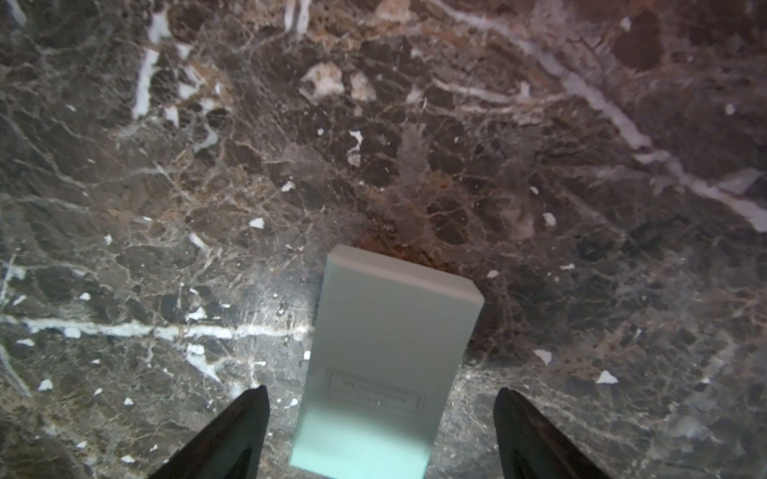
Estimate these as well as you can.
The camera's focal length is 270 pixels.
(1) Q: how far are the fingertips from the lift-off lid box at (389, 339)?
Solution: 2.2 centimeters.
